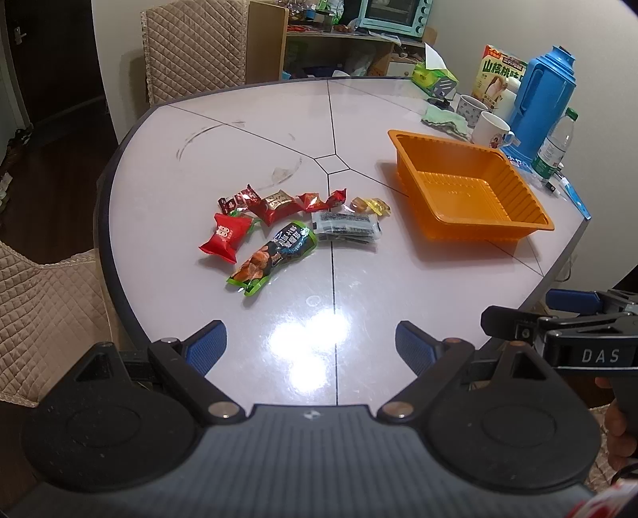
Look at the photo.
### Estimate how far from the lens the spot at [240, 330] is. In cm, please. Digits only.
29.8

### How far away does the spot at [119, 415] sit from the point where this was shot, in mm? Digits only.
50

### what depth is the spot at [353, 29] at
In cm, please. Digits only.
111.2

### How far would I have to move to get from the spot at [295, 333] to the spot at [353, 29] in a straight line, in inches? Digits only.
55.7

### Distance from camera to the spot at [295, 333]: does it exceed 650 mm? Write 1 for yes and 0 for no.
0

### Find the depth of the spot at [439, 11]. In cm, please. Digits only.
108.6

